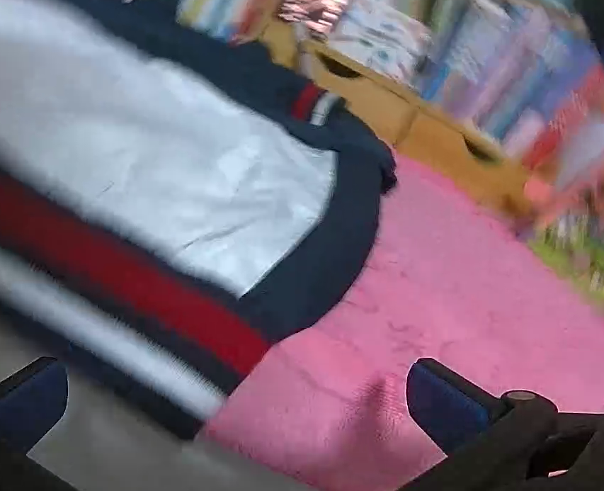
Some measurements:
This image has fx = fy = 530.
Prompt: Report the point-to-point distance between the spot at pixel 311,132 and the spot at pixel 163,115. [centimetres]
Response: 19.9 centimeters.

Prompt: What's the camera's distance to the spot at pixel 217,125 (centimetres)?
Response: 30.3 centimeters.

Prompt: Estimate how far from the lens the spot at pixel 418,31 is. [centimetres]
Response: 67.5 centimeters.

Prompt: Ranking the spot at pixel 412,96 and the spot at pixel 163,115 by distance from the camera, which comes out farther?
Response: The spot at pixel 412,96.

